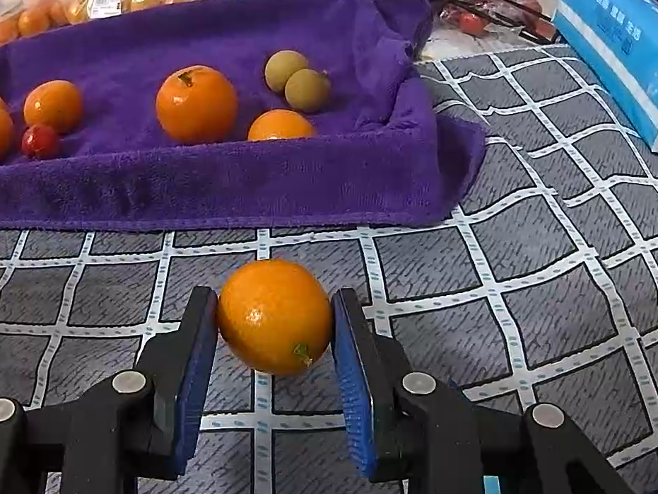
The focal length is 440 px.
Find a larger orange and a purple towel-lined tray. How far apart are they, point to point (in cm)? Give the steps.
Larger orange: at (275, 316), depth ~ 10.3 cm
Purple towel-lined tray: at (381, 159), depth ~ 16.6 cm
Difference in the image plane ~ 6.0 cm
Depth difference = 16.6 - 10.3 = 6.3 cm
Distance = sqrt(difference in the image plane**2 + depth difference**2) = sqrt(6.0**2 + 6.3**2) = 8.7 cm
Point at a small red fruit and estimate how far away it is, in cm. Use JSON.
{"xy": [39, 140], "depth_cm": 22.9}
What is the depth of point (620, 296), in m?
0.12
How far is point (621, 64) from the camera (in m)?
0.20
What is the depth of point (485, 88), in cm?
24.4
